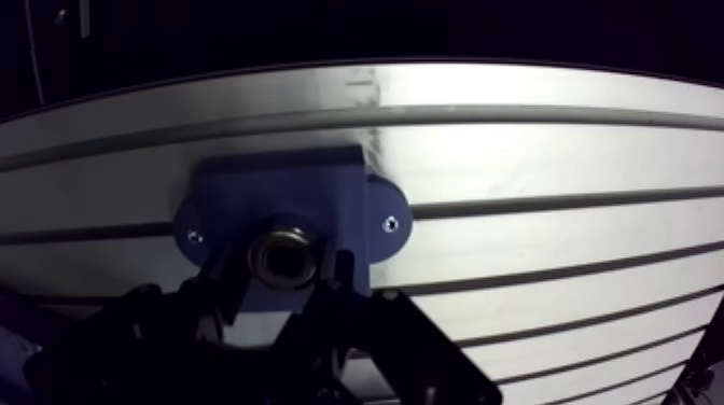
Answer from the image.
What's the z-distance of the spot at x=709, y=228 from the camera (cm)? Leave out the unit. -> 22.8
If I'm looking through this camera, how far away is the spot at x=125, y=220 (cm)? Leave out the unit. -> 19.7
camera to the spot at x=114, y=241 distance pls
(Unit: cm) Leave out the unit. -> 20.4
How far back from the lens is the spot at x=454, y=93 (cm)? Leave out the unit. -> 17.8
Measure how far the spot at x=454, y=93 and the spot at x=125, y=220 are from each other. (Unit: cm) Leave out the unit. -> 17.9
i need the depth for the spot at x=706, y=156
(Unit: cm) Leave out the unit. -> 20.0
depth from camera for the spot at x=514, y=234
(Unit: cm) Leave out the unit. -> 21.6
